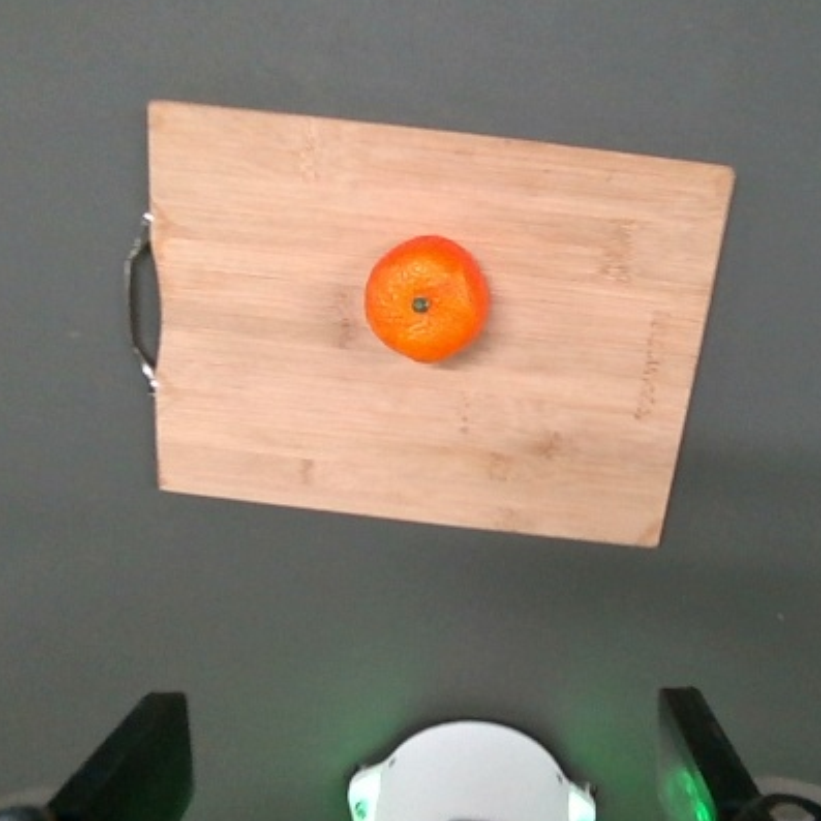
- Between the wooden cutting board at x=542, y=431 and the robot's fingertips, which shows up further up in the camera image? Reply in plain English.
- In the camera image, the wooden cutting board at x=542, y=431 appears further up.
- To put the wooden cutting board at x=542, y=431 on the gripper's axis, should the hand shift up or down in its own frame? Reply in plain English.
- Go up.
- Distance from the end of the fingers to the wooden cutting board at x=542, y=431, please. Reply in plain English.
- About 0.345 m straight-line.
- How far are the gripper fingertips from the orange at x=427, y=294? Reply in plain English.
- It measures 0.291 m.
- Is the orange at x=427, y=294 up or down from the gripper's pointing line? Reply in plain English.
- Move up.
